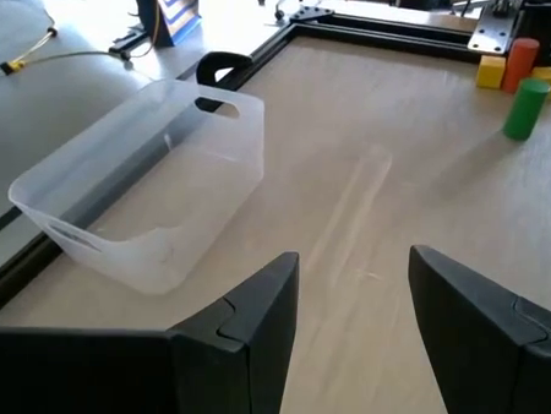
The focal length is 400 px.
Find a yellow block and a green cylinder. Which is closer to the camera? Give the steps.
Yellow block: pixel (491, 64), depth ≈ 51.3 cm
Green cylinder: pixel (535, 88), depth ≈ 41.6 cm
Depths: 41.6 < 51.3
Closer: green cylinder
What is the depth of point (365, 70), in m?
0.58
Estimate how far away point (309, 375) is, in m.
0.28
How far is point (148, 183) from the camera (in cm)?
42.2
